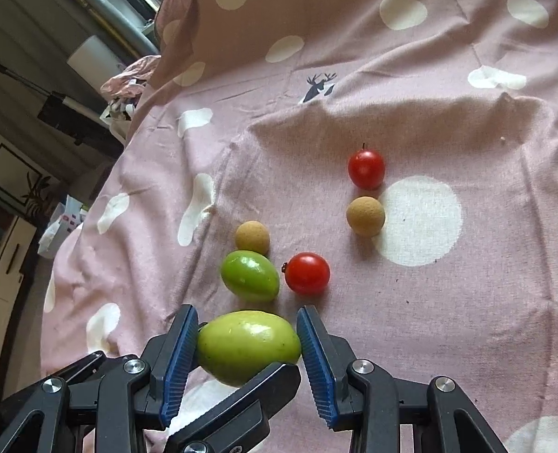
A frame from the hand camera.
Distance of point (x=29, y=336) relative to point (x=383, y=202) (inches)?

74.0 inches.

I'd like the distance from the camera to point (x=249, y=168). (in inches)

9.8 inches.

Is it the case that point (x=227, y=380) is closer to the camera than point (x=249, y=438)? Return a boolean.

False

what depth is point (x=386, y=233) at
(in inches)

7.3 inches.

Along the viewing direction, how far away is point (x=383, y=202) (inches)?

7.9 inches.

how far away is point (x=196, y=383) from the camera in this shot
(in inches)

7.0 inches.

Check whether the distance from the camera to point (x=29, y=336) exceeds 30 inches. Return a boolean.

True

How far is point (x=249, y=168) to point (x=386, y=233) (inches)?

5.1 inches.

